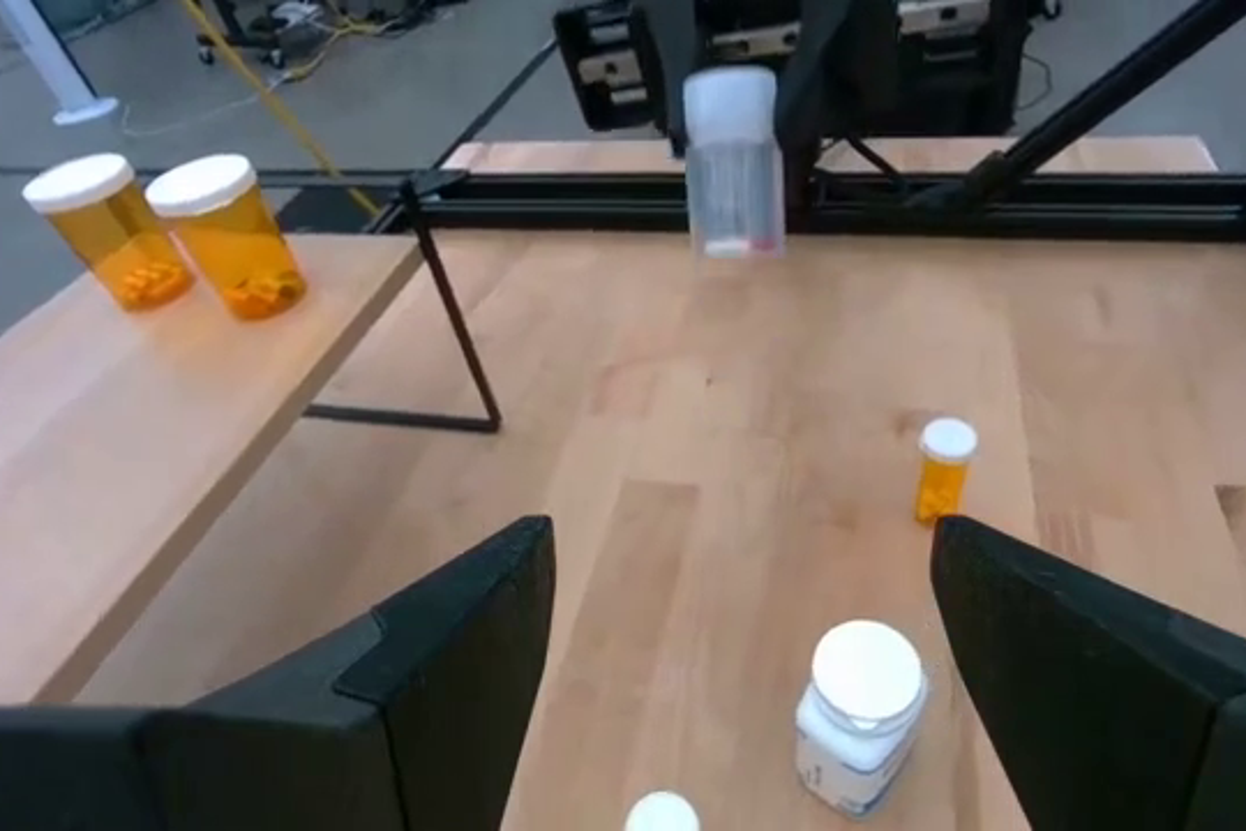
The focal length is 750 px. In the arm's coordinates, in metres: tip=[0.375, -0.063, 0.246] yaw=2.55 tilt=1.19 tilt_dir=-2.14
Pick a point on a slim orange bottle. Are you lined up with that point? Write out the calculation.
Slim orange bottle: pixel (951, 439)
Going straight down, the gripper lands: below the image
Offset right in the image: about 0.114 m
Offset up in the image: about 0.201 m
Image right, in the arm's axes = (cos(yaw), sin(yaw)) = (cos(2.55), sin(2.55)) = (-0.830, 0.558)
Image up, in the arm's axes = (-sin(yaw), cos(yaw)) = (-0.558, -0.830)
Move = offset right * image right + offset up * image up = 0.114 * (-0.830, 0.558) + 0.201 * (-0.558, -0.830) = (-0.207, -0.103) m
Goal = tip + move = (0.375, -0.063) + (-0.207, -0.103) = (0.168, -0.166) m
Distance to move = sqrt((-0.207)^2 + (-0.103)^2) = 0.231 m
Lined up (within 0.02 m)? 0.231 >= 0.02, so no
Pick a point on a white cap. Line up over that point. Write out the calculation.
White cap: pixel (84, 181)
Going straight down, the gripper lands: below the image
Offset right in the image: about -0.289 m
Offset up in the image: about 0.265 m
Image right, in the arm's axes = (cos(yaw), sin(yaw)) = (cos(2.55), sin(2.55)) = (-0.830, 0.558)
Image up, in the arm's axes = (-sin(yaw), cos(yaw)) = (-0.558, -0.830)
Move = offset right * image right + offset up * image up = -0.289 * (-0.830, 0.558) + 0.265 * (-0.558, -0.830) = (0.092, -0.381) m
Goal = tip + move = (0.375, -0.063) + (0.092, -0.381) = (0.467, -0.444) m
Distance to move = sqrt(0.092^2 + (-0.381)^2) = 0.392 m
Lined up before moving (within 0.02 m)? 0.392 >= 0.02, so no
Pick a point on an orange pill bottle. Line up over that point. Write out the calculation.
Orange pill bottle: pixel (201, 195)
Going straight down, the gripper lands: below the image
Offset right in the image: about -0.216 m
Offset up in the image: about 0.234 m
Image right, in the arm's axes = (cos(yaw), sin(yaw)) = (cos(2.55), sin(2.55)) = (-0.830, 0.558)
Image up, in the arm's axes = (-sin(yaw), cos(yaw)) = (-0.558, -0.830)
Move = offset right * image right + offset up * image up = -0.216 * (-0.830, 0.558) + 0.234 * (-0.558, -0.830) = (0.049, -0.315) m
Goal = tip + move = (0.375, -0.063) + (0.049, -0.315) = (0.424, -0.378) m
Distance to move = sqrt(0.049^2 + (-0.315)^2) = 0.319 m
Lined up before moving (within 0.02 m)? 0.319 >= 0.02, so no
